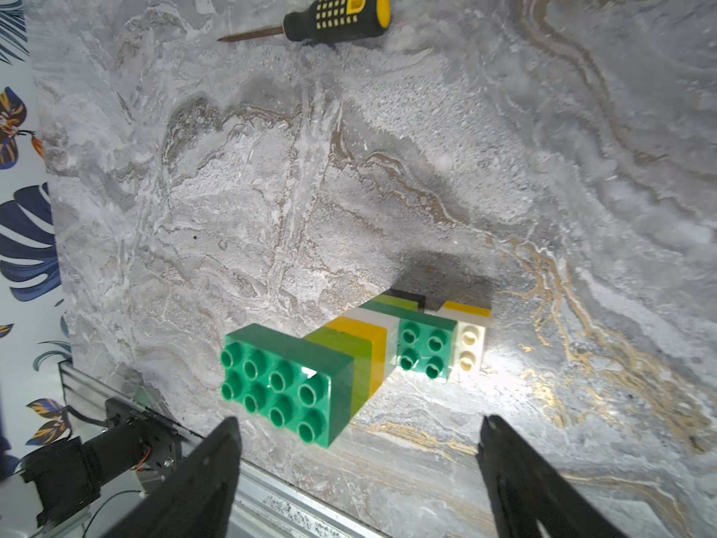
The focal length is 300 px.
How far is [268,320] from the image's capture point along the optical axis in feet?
1.060

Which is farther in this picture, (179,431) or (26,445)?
(26,445)

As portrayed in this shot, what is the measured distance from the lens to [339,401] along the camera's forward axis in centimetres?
13.2

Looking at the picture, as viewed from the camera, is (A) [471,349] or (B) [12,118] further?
(B) [12,118]

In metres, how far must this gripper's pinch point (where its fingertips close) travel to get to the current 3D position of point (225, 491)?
0.042

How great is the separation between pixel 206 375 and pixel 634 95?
1.523ft

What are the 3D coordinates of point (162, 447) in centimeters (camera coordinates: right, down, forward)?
(-28.2, 24.0, 44.5)

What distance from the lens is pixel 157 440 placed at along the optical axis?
0.453m

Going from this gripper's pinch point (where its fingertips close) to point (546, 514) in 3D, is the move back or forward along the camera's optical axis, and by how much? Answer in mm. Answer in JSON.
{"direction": "back", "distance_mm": 31}

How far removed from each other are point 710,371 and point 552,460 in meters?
0.103

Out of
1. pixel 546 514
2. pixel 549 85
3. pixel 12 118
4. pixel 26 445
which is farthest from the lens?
pixel 26 445

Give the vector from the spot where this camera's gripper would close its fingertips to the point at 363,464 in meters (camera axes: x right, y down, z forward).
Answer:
(0.003, 0.123, 0.191)

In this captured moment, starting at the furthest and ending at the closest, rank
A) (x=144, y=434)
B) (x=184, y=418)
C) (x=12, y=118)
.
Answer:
(x=12, y=118), (x=144, y=434), (x=184, y=418)

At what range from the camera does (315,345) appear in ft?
0.484

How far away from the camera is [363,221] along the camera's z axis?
0.836 feet

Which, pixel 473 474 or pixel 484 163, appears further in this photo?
pixel 473 474

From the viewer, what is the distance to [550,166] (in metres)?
0.187

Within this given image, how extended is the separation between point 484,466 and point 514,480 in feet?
0.073

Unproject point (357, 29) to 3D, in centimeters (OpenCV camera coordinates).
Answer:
(0.0, -16.1, 21.4)

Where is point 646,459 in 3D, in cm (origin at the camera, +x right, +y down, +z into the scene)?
(17.7, 10.9, 18.2)

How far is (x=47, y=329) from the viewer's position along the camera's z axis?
0.636 m

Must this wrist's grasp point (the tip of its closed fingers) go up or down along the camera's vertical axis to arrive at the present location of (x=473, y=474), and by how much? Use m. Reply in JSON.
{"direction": "down", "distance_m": 0.101}

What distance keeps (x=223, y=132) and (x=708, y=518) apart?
1.518ft

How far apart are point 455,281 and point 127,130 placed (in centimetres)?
46.0

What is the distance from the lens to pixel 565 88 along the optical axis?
0.178 meters

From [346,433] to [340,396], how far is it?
0.188 m

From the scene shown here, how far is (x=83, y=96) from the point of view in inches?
17.79
